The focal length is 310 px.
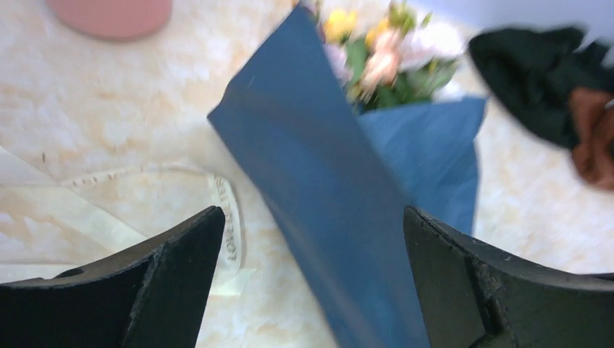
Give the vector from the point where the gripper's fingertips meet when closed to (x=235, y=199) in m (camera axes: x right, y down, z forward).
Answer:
(-0.080, 0.007, 0.176)

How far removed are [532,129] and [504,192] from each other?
148 millimetres

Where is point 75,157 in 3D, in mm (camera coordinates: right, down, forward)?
(-220, -15, 287)

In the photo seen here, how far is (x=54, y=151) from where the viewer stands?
283 mm

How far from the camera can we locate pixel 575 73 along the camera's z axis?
0.60 m

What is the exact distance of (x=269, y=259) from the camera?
0.32 meters

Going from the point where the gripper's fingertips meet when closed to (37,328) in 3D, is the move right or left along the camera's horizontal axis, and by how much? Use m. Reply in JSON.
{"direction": "left", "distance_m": 0.047}

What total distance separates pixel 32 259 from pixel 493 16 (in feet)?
2.48

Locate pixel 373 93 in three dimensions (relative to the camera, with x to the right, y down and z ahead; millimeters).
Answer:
(78, -101, 394)

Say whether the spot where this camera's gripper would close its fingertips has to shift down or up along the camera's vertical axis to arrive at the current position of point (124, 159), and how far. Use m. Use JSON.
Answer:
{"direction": "up", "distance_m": 0.033}

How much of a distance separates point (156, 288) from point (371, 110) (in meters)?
0.36

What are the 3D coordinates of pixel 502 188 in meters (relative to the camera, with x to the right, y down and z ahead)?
(0.289, 0.021, 0.471)

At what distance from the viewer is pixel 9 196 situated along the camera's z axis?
0.856 feet

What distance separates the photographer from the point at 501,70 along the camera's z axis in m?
0.54

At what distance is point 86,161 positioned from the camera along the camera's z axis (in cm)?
28.9

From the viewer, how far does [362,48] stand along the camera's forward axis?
1.217 feet

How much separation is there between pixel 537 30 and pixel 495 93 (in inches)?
7.83

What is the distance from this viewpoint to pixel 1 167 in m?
0.27

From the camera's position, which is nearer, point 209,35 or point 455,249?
point 455,249

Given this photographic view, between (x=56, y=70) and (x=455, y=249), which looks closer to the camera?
(x=455, y=249)

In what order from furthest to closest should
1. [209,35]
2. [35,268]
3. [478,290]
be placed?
1. [209,35]
2. [35,268]
3. [478,290]

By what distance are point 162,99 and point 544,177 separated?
0.58 m

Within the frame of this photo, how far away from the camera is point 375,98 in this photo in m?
0.40

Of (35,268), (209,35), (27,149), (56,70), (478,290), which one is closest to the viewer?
(478,290)

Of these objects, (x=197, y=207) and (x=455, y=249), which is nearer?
(x=455, y=249)

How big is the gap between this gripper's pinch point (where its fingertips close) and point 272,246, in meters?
0.19

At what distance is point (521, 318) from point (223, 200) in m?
0.29
